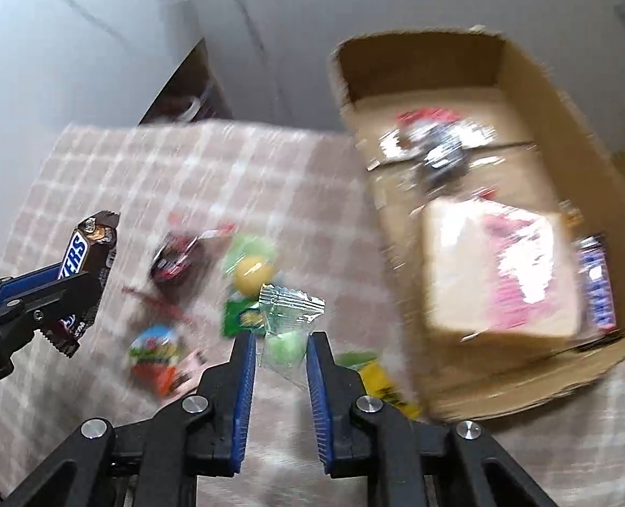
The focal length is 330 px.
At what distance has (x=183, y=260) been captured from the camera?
20.3 cm

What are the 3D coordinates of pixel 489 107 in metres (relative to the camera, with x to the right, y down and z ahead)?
(0.162, -0.129, 0.245)

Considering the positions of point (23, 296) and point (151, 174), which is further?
point (151, 174)

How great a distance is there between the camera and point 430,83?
0.257 meters

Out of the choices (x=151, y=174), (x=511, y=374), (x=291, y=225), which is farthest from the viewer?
(x=151, y=174)

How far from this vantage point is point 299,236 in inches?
8.97

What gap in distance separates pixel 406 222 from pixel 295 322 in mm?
120

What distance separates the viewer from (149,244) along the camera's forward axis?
243mm

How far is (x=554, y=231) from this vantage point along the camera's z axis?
0.529ft

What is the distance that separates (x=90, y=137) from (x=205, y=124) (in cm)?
16.5

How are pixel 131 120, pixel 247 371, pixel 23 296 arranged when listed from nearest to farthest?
pixel 247 371 → pixel 23 296 → pixel 131 120

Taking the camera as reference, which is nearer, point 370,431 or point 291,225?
point 370,431

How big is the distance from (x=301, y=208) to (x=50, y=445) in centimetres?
29.9

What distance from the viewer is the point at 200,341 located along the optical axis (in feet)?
0.683

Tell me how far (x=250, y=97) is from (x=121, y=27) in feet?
1.328

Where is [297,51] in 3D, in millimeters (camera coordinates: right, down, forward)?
(-20, -416, 588)

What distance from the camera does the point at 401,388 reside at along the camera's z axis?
18.1 centimetres

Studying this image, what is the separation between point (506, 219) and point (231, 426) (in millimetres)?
177

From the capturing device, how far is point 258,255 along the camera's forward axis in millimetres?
226

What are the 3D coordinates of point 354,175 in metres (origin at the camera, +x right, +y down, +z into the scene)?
(0.032, -0.058, 0.241)

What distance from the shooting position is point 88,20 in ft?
1.033

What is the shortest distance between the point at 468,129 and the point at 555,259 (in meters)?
0.134

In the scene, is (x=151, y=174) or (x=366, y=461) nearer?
(x=366, y=461)
